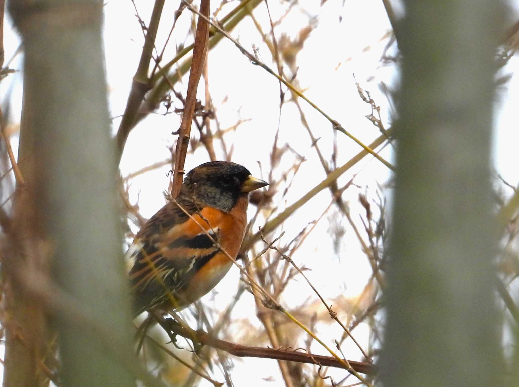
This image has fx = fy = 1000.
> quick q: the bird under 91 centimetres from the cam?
Yes
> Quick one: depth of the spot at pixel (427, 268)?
26.2 centimetres
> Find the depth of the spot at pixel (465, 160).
26.3 centimetres
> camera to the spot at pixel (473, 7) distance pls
26.5 centimetres
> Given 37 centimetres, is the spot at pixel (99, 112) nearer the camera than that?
Yes
